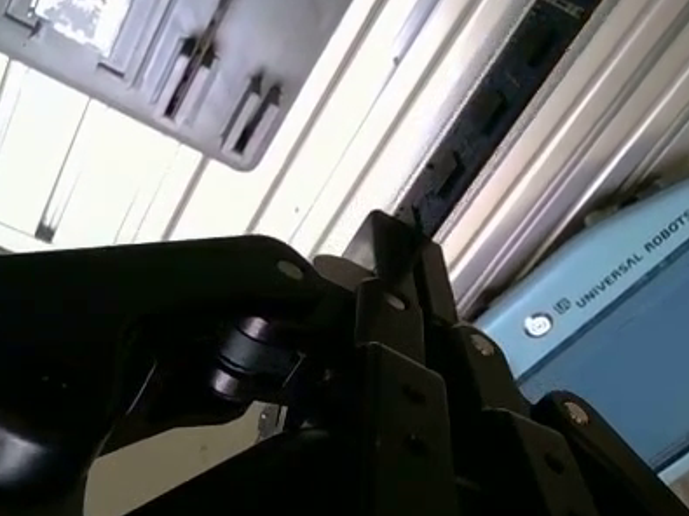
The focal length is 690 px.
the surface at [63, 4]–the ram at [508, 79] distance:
24.7 centimeters.
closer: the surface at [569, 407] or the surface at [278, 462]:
The surface at [278, 462].
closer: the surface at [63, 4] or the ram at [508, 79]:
The ram at [508, 79].
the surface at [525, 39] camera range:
13.4 centimeters.
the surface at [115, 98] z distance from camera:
34.3 centimeters.
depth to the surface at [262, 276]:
10.5 centimeters.
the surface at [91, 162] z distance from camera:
36.8 centimeters.
